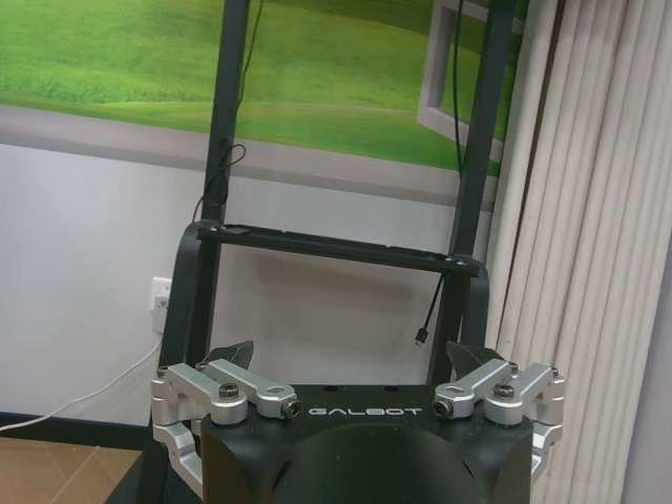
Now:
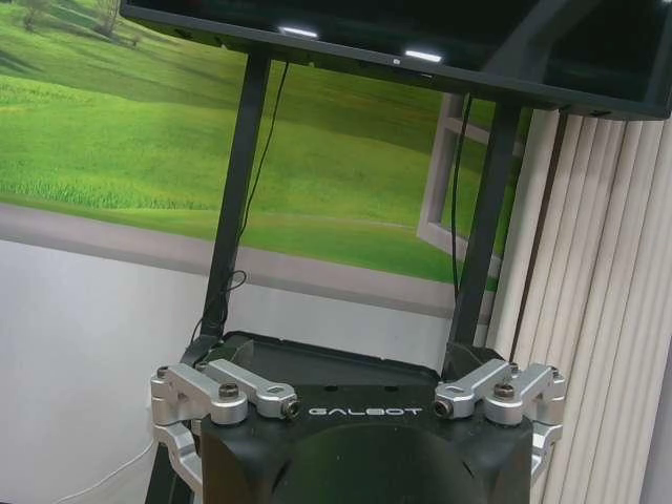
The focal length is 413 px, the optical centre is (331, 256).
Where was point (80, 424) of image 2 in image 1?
[83, 331]
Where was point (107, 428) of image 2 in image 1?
[111, 334]
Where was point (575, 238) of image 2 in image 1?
[580, 104]
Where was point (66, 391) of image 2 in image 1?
[66, 297]
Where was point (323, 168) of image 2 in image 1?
[318, 53]
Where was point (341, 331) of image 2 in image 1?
[344, 223]
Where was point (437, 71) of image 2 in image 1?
out of view
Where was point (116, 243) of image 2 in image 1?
[106, 140]
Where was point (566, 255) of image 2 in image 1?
[570, 122]
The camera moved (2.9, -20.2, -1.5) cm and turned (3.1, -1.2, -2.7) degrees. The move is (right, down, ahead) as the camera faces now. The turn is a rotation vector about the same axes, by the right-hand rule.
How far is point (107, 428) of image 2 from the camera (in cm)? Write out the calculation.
Same point in image 1: (111, 334)
Lens distortion: small
Without the rotation = (111, 334) rotated by (-3.1, 1.2, 2.7) degrees = (116, 346)
Disparity in y = 346 - 428 = -82 px
Pixels from centre = 346 - 256 = 90 px
Depth = (focal length * move down - pixels from centre * move ahead) / disparity = (413 * (-20.2) - 90 * (-1.5)) / (-82) = (-8342.6 - (-135)) / (-82) = -8207.6 / (-82) = 100.1 cm
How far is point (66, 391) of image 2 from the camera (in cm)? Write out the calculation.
Same point in image 1: (66, 297)
Lens distortion: small
Without the rotation = (66, 297) rotated by (-3.1, 1.2, 2.7) degrees = (74, 307)
Disparity in y = 307 - 391 = -84 px
Pixels from centre = 307 - 256 = 51 px
Depth = (focal length * move down - pixels from centre * move ahead) / disparity = (413 * (-20.2) - 51 * (-1.5)) / (-84) = (-8342.6 - (-76.5)) / (-84) = -8266.1 / (-84) = 98.4 cm
